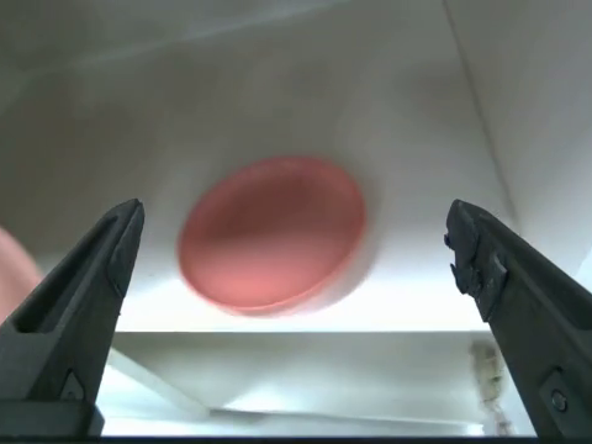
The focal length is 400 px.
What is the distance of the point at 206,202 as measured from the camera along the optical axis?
0.364 meters

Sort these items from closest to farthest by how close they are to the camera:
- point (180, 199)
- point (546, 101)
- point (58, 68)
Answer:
point (546, 101)
point (180, 199)
point (58, 68)

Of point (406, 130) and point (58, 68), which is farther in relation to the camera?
point (58, 68)

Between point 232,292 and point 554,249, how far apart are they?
21.4 centimetres

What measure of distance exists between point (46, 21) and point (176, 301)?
58.2 cm

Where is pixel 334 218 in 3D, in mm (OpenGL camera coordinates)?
(29, 2, -316)

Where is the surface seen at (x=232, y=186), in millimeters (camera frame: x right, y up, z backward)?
(-59, 32, -367)

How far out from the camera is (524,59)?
0.254 metres

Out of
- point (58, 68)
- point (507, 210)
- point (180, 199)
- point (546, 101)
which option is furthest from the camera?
point (58, 68)

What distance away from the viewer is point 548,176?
0.781ft

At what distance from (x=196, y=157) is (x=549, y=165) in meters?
0.319

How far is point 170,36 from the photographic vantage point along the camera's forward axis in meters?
0.610

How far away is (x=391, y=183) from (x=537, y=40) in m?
0.142

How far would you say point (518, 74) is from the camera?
0.268 meters

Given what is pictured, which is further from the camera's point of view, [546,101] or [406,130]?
[406,130]

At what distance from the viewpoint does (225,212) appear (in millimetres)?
352

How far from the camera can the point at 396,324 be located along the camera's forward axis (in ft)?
0.923

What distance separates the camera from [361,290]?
0.298 meters

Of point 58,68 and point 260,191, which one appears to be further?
point 58,68

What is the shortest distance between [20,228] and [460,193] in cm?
47.0

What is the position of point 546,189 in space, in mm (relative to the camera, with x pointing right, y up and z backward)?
(146, 19, -242)

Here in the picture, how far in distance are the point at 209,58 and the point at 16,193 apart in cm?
30.7

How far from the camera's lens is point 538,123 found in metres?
0.245
